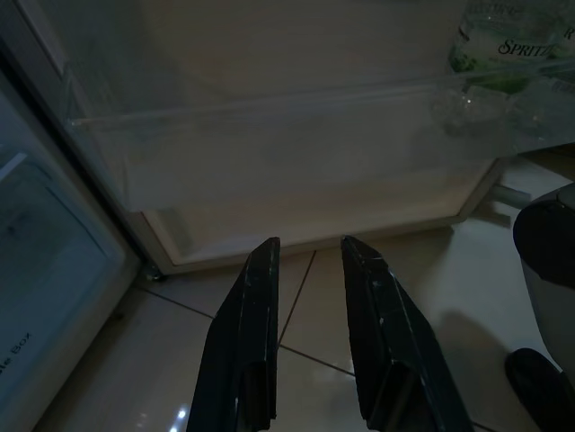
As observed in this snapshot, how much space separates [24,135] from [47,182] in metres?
0.07

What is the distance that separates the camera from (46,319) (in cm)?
47.0

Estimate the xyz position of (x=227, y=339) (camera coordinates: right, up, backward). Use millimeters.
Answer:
(-12, -24, -71)

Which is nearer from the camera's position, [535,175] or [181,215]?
[181,215]

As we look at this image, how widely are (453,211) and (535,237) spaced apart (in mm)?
267

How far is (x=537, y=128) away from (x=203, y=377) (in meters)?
0.36

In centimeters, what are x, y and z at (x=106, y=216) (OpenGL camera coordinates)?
(-25.3, -0.2, -50.0)

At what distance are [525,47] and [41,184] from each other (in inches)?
19.09

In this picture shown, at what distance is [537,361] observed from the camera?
562 millimetres

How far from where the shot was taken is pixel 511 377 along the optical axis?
557mm

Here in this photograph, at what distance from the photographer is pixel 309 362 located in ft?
1.88

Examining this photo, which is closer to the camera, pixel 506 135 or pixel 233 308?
pixel 233 308

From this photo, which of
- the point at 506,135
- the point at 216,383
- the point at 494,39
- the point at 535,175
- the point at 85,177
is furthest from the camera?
the point at 535,175

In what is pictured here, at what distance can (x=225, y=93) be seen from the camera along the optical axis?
345 millimetres

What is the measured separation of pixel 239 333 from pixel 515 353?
64.9 centimetres

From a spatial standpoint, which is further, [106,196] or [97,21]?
[106,196]

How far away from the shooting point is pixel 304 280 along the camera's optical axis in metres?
0.64

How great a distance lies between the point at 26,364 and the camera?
1.484 ft

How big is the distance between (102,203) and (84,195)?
0.084ft

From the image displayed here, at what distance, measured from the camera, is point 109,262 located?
0.55 metres

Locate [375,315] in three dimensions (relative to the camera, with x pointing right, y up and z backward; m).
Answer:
(0.017, -0.020, -0.074)

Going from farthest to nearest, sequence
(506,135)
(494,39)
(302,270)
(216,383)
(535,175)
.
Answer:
(535,175), (302,270), (506,135), (494,39), (216,383)

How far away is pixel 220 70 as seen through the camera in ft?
1.07
